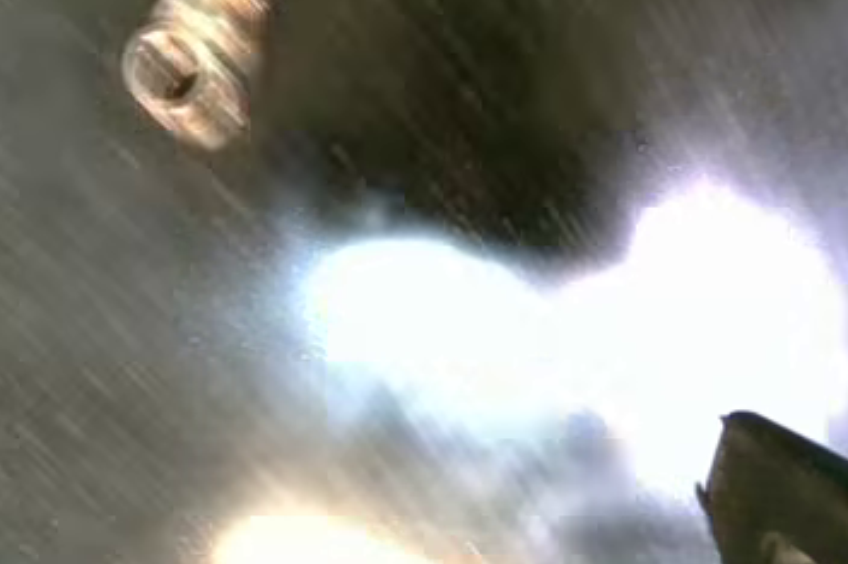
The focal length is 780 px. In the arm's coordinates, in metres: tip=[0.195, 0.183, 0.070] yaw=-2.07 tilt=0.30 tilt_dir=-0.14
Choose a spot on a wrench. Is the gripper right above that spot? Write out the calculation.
Wrench: pixel (191, 56)
Going straight down, the gripper lands at: (376, 268)
Gap right in the picture ≈ -0.041 m
Gap up in the picture ≈ 0.048 m
Picture right, in the arm's axes = (cos(yaw), sin(yaw)) = (cos(-2.07), sin(-2.07)) = (-0.479, -0.878)
Picture up, in the arm's axes = (-sin(yaw), cos(yaw)) = (0.878, -0.479)
Move = gap right * picture right + gap up * picture up = -0.041 * (-0.479, -0.878) + 0.048 * (0.878, -0.479) = (0.062, 0.013) m
New position = tip + move = (0.195, 0.183) + (0.062, 0.013) = (0.257, 0.196) m
Length of the move = sqrt(0.062^2 + 0.013^2) = 0.063 m
Lined up (within 0.02 m)? 0.063 >= 0.02, so no
